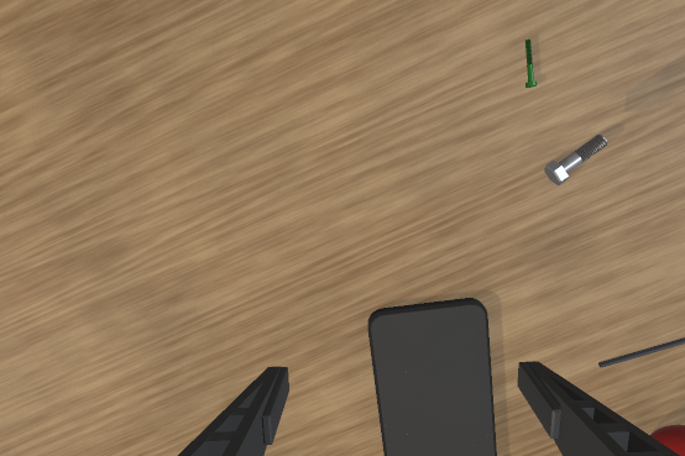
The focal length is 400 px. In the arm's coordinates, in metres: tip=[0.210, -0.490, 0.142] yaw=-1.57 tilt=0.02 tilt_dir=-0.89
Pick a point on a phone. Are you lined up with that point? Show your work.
Phone: at (435, 407)
Spot straight below the gripper: (383, 268)
Gap right in the image: about 0.031 m
Gap up in the image: about -0.088 m
Image right, in the arm's axes = (cos(yaw), sin(yaw)) = (cos(-1.57), sin(-1.57)) = (0.001, -1.000)
Image up, in the arm's axes = (-sin(yaw), cos(yaw)) = (1.000, 0.001)
Move = gap right * image right + gap up * image up = 0.031 * (0.001, -1.000) + (-0.088) * (1.000, 0.001) = (-0.088, -0.031) m
New position = tip + move = (0.210, -0.490) + (-0.088, -0.031) = (0.122, -0.521) m
Length of the move = sqrt((-0.088)^2 + (-0.031)^2) = 0.093 m
Lined up (within 0.02 m)? 0.093 >= 0.02, so no
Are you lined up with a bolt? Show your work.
Bolt: at (574, 160)
Spot straight below the gripper: (383, 268)
Gap right in the image: about 0.105 m
Gap up in the image: about 0.062 m
Image right, in the arm's axes = (cos(yaw), sin(yaw)) = (cos(-1.57), sin(-1.57)) = (0.001, -1.000)
Image up, in the arm's axes = (-sin(yaw), cos(yaw)) = (1.000, 0.001)
Move = gap right * image right + gap up * image up = 0.105 * (0.001, -1.000) + 0.062 * (1.000, 0.001) = (0.062, -0.105) m
New position = tip + move = (0.210, -0.490) + (0.062, -0.105) = (0.272, -0.595) m
Length of the move = sqrt(0.062^2 + (-0.105)^2) = 0.122 m
Lined up (within 0.02 m)? 0.122 >= 0.02, so no
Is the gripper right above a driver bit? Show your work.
Driver bit: at (654, 349)
Spot straight below the gripper: (383, 268)
Gap right in the image: about 0.168 m
Gap up in the image: about -0.056 m
Image right, in the arm's axes = (cos(yaw), sin(yaw)) = (cos(-1.57), sin(-1.57)) = (0.001, -1.000)
Image up, in the arm's axes = (-sin(yaw), cos(yaw)) = (1.000, 0.001)
Move = gap right * image right + gap up * image up = 0.168 * (0.001, -1.000) + (-0.056) * (1.000, 0.001) = (-0.056, -0.168) m
New position = tip + move = (0.210, -0.490) + (-0.056, -0.168) = (0.154, -0.658) m
Length of the move = sqrt((-0.056)^2 + (-0.168)^2) = 0.177 m
Lined up (within 0.02 m)? 0.177 >= 0.02, so no
